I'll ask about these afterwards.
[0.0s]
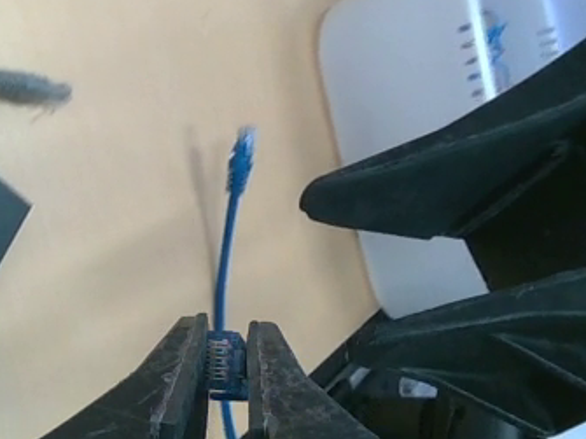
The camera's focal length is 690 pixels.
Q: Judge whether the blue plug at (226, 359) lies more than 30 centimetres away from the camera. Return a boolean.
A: False
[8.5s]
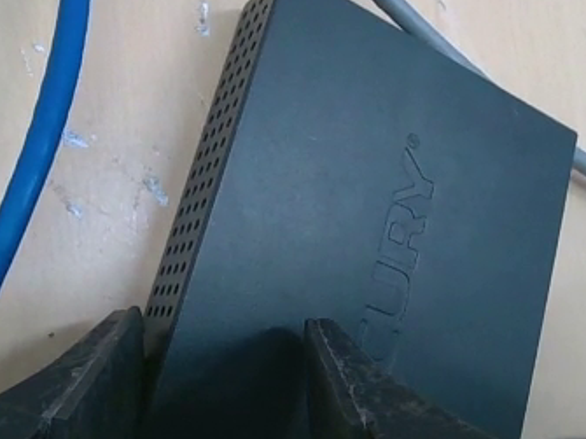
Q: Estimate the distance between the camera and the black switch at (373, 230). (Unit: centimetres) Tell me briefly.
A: It's about 16.0 centimetres away.
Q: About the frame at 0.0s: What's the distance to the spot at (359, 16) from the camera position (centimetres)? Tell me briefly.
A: 56.6 centimetres from the camera.
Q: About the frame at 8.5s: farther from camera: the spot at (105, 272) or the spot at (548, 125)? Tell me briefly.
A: Probably the spot at (548, 125).
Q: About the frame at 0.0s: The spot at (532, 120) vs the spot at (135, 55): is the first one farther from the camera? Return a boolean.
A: False
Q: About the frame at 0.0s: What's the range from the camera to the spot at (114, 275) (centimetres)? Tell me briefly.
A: It's about 36.5 centimetres away.
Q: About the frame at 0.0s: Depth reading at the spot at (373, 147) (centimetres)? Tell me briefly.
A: The spot at (373, 147) sits about 56.9 centimetres away.
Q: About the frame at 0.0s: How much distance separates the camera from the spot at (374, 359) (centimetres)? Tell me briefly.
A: Estimated at 17.8 centimetres.
